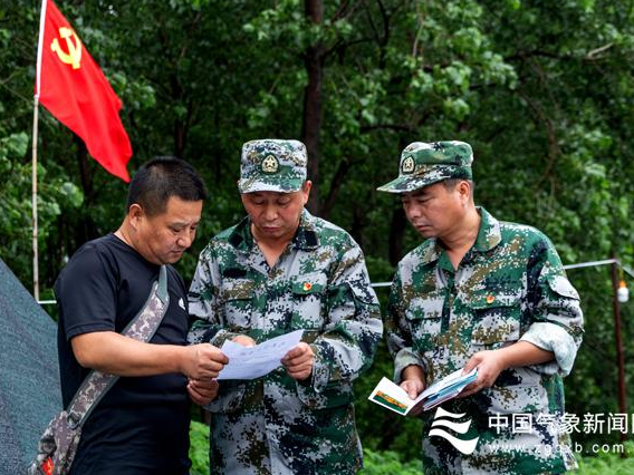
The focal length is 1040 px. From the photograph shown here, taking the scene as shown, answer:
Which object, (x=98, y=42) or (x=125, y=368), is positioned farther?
(x=98, y=42)

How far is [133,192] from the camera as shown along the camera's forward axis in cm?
317

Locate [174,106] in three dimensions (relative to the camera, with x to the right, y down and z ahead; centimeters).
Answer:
(-179, -165, 1306)

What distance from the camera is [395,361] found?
362 cm

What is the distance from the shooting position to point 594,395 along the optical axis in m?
15.8

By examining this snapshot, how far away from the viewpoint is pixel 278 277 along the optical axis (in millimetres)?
3407

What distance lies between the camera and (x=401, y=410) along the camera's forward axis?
3.25 metres

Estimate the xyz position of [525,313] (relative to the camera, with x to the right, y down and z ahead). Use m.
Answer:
(0.69, 0.25, 3.44)

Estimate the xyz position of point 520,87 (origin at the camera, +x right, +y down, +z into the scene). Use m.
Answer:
(2.74, -2.02, 14.01)

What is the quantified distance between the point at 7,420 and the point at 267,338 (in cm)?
144

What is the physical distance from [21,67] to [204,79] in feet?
12.9

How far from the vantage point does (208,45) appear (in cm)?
1322

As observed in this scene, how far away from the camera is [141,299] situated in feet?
10.1

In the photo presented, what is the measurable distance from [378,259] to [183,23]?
5.23 meters

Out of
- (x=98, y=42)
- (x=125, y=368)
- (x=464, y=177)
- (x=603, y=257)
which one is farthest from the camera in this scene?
(x=603, y=257)

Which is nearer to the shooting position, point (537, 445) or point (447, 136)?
point (537, 445)

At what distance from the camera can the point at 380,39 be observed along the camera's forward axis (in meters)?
14.1

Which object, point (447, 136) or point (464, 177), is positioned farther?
point (447, 136)

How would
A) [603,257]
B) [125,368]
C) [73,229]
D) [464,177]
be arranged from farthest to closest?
[73,229] → [603,257] → [464,177] → [125,368]

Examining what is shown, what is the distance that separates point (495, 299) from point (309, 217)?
0.67m

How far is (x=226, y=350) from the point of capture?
9.67 ft

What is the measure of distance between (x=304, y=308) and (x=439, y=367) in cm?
50

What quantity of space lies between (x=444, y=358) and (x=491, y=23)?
1088cm
